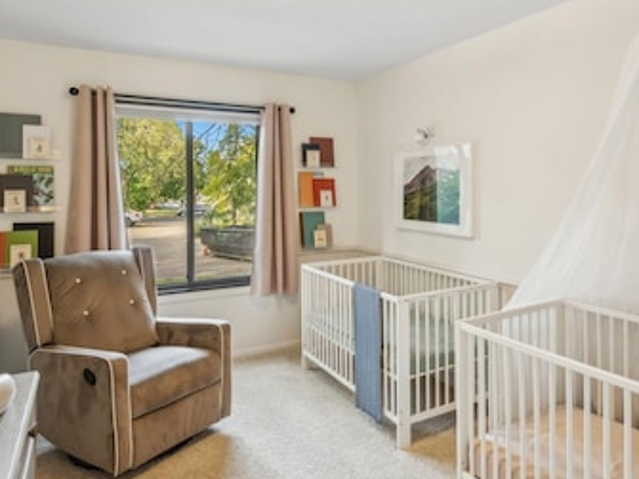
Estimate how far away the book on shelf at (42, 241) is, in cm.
341.4
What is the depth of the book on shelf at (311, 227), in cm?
441.2
